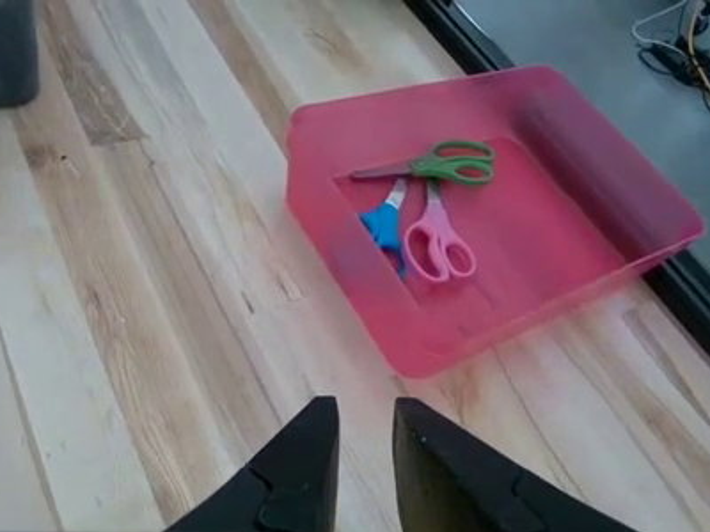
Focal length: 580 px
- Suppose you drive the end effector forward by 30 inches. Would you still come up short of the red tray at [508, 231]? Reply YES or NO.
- NO.
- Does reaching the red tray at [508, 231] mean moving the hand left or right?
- Right.
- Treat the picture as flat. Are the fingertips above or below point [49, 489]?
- Above.
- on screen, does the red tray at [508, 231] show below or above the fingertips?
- Above.
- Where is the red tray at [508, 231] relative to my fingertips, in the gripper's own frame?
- Right 5.6 inches; down 1.4 inches; forward 14.0 inches.
